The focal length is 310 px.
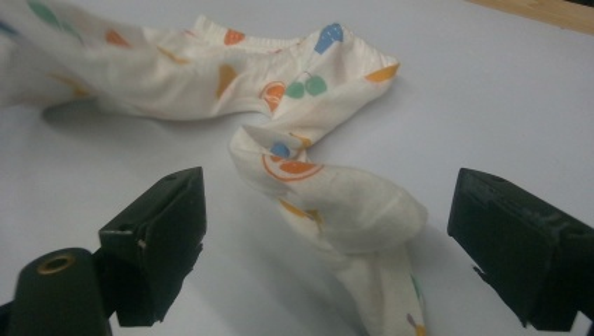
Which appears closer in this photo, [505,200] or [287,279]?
[505,200]

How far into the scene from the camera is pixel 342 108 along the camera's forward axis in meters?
0.212

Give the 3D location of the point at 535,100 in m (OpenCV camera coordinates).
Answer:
(0.177, -0.050, 0.223)

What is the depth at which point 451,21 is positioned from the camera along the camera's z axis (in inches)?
11.32

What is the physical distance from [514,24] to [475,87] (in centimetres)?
10.7

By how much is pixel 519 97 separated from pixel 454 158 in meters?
0.085

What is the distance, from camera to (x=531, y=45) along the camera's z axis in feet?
0.858

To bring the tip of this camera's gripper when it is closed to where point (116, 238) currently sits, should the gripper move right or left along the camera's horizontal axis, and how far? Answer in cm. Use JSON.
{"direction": "left", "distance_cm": 4.4}

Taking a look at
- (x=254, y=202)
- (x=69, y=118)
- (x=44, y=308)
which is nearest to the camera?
(x=44, y=308)

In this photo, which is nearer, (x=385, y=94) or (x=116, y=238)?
(x=116, y=238)

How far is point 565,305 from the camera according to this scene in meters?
0.064

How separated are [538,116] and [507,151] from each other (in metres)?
0.045

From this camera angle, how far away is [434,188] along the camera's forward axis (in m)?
0.184

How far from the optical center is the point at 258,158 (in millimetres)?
137

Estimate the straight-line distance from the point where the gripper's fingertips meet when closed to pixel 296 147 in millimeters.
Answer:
85

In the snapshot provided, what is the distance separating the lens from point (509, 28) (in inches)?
10.91

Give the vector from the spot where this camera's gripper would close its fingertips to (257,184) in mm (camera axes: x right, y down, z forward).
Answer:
(-28, 1, 33)

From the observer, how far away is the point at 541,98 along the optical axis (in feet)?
0.736

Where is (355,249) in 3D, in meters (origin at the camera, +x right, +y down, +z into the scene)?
(0.028, 0.039, 0.145)

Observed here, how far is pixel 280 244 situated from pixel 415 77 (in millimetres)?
171

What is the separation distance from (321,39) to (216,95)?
0.088m

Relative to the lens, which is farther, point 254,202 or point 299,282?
point 254,202

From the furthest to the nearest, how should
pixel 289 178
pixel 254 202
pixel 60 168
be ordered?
pixel 60 168 > pixel 254 202 > pixel 289 178

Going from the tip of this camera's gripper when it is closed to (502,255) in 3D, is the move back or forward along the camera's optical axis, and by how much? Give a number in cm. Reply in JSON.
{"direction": "back", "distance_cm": 4.0}

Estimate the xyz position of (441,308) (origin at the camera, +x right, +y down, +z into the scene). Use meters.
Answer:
(0.070, 0.068, 0.146)

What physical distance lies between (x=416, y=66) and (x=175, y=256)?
244mm

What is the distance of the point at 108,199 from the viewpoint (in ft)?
0.621
